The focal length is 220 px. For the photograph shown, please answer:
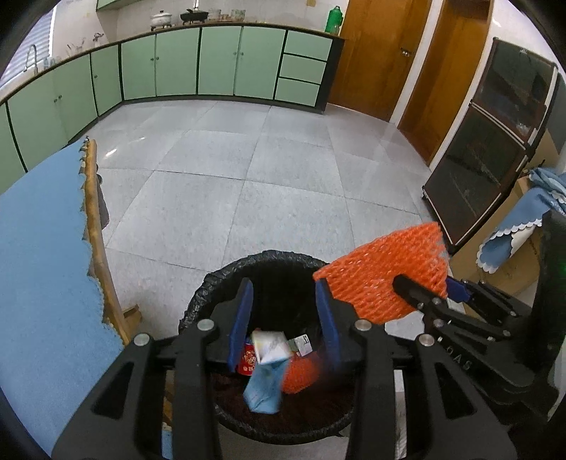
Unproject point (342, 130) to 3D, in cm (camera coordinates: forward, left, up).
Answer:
(160.4, -47.1, 83.0)

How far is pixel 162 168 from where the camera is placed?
3.126ft

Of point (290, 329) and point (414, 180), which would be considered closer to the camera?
point (290, 329)

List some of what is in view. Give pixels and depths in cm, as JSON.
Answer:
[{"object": "bin", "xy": [283, 289], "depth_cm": 44.4}]

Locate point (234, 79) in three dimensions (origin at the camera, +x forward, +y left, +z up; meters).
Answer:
(1.517, 0.443, 1.334)

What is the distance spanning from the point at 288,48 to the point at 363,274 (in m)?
1.891

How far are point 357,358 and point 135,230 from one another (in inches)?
34.67

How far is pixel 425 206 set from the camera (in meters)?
1.158

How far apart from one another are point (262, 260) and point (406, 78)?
2683 millimetres

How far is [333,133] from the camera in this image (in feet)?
4.987

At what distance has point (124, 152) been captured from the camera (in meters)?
1.004

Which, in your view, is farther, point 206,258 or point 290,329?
point 206,258

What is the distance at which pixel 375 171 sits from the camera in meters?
1.273

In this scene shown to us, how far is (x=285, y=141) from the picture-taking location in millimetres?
1295

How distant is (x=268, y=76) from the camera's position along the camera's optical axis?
4.935ft

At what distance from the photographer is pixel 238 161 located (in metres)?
1.072

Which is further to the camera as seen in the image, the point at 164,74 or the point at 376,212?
the point at 164,74

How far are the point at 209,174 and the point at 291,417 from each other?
98.4 centimetres
